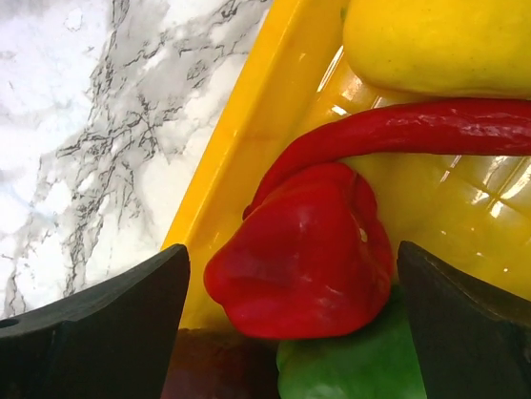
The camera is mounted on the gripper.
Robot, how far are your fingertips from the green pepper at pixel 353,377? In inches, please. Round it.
2 inches
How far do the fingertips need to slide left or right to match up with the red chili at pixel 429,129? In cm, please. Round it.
Right: 6 centimetres
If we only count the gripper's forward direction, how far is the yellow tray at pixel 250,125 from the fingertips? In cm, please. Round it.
4 centimetres
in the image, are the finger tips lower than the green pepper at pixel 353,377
No
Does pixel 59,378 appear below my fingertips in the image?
Yes
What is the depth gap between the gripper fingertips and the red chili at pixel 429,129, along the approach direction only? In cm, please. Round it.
5 centimetres
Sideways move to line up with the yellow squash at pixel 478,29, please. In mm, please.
Right: 63 millimetres
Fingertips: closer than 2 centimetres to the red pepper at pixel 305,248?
Yes
